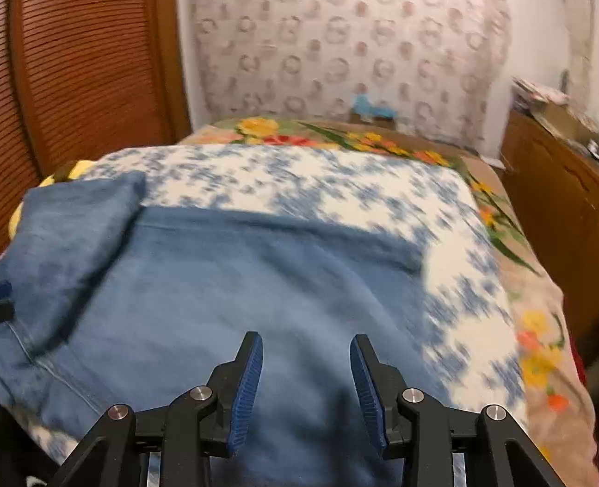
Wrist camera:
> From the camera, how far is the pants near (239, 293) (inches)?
8.5 inches
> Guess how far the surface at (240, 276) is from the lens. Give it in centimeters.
23.0 centimeters
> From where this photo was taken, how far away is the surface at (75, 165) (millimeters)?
599 millimeters
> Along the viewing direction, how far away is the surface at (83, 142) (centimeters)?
78.0 centimeters
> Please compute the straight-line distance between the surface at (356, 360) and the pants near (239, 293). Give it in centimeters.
13.6 centimeters
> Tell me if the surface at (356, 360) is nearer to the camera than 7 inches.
yep
